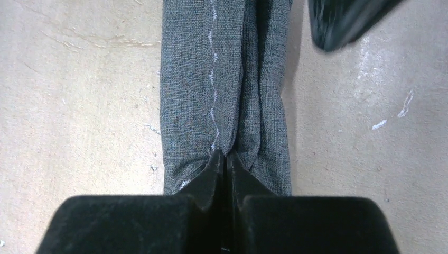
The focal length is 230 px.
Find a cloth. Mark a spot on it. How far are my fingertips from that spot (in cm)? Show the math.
Where the fingertips would meet: pixel (225, 154), depth ≈ 15.0 cm
Cloth: pixel (224, 36), depth ≈ 14.2 cm
Forward = object depth - fingertip depth = 14.2 - 15.0 = -0.8 cm
Right of the fingertips ≈ -0.1 cm
Down from the fingertips ≈ -7.3 cm
Straight-line distance = sqrt(forward^2 + right^2 + down^2) = sqrt((-0.8)^2 + (-0.1)^2 + (-7.3)^2) = 7.3 cm
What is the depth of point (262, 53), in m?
0.145
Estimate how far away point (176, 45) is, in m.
0.148
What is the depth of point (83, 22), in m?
0.190
